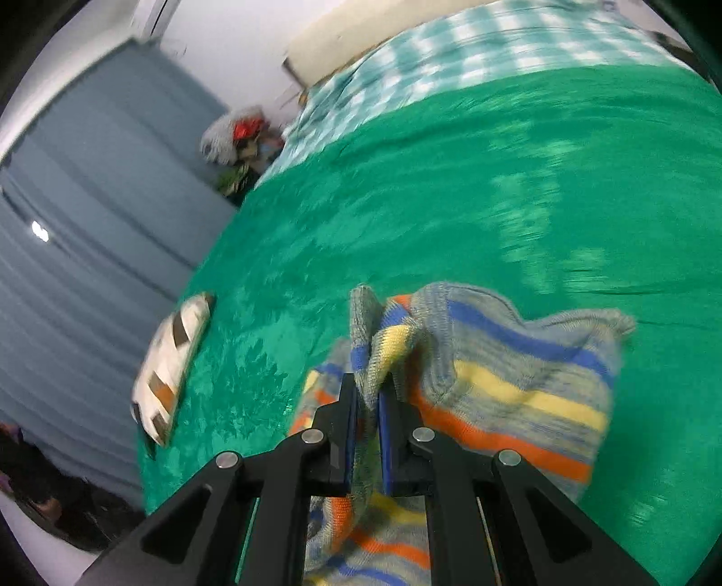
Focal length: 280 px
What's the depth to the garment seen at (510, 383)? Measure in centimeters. 10.7 centimeters
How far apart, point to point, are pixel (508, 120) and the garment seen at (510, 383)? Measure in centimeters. 40.0 centimeters
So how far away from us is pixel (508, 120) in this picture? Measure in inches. 11.9 inches
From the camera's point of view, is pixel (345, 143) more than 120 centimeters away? nope
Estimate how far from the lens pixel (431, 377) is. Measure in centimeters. 12.1 centimeters
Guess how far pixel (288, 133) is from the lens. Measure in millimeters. 1230 millimeters
